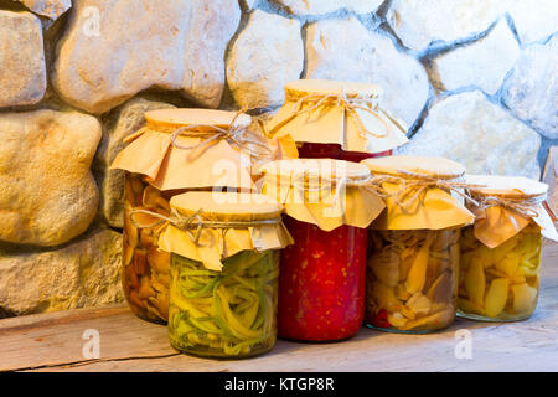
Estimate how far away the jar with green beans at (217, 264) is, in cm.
118.9
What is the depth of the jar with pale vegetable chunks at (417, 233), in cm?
127.0
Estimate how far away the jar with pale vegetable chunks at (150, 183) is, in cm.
125.1
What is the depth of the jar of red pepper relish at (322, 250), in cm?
124.3
